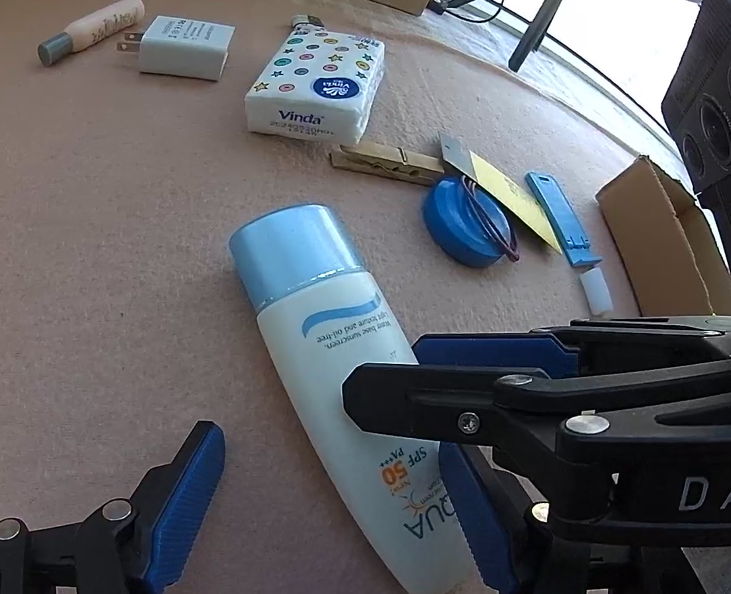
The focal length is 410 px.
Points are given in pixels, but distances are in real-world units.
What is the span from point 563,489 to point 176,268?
136mm

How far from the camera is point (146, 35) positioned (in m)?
0.153

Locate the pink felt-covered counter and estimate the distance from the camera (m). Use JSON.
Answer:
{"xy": [66, 242], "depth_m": 0.120}

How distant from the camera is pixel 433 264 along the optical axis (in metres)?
0.190

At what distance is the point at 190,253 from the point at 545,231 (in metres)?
0.206

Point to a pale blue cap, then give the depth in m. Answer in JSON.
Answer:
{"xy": [299, 254], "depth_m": 0.126}

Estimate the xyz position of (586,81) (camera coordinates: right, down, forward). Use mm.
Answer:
(403, -391, 579)

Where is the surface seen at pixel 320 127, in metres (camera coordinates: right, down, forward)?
(-0.019, -0.076, 0.170)

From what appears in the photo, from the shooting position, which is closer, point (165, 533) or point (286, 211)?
point (165, 533)

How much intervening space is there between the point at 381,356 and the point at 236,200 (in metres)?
0.090

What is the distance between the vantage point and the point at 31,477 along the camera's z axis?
0.276 ft

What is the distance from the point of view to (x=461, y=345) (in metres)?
0.135

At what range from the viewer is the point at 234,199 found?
15.9 cm

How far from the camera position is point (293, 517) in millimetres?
116

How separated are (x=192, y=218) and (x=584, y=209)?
294mm

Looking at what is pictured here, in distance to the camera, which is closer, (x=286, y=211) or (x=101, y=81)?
(x=286, y=211)

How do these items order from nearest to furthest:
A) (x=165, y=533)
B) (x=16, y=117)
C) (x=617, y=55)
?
(x=165, y=533) → (x=16, y=117) → (x=617, y=55)

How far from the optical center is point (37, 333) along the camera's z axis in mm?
103

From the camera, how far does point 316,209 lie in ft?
0.447
